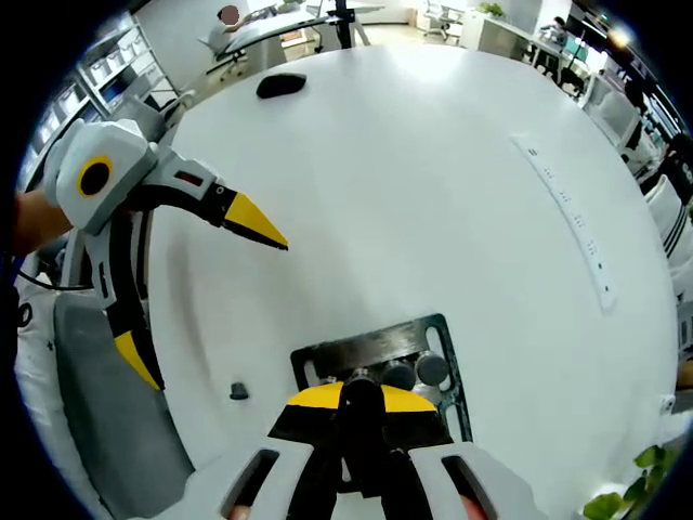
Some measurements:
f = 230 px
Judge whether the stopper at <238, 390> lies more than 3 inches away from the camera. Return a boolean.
true
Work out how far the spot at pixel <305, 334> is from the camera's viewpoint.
19.1 centimetres
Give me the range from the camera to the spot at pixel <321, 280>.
20.3 centimetres
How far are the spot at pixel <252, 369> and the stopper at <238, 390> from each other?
2.5 centimetres
